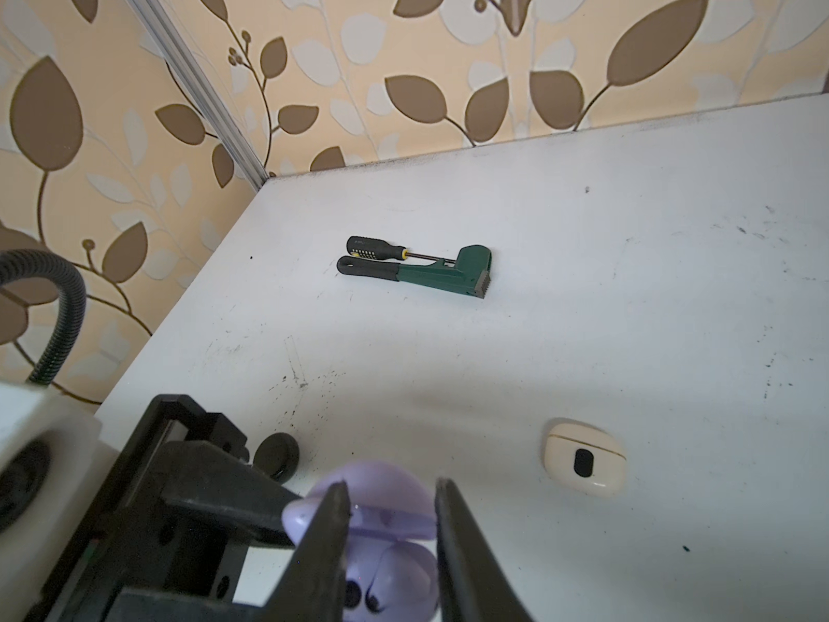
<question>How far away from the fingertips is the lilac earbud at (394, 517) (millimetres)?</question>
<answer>About 19 mm.</answer>
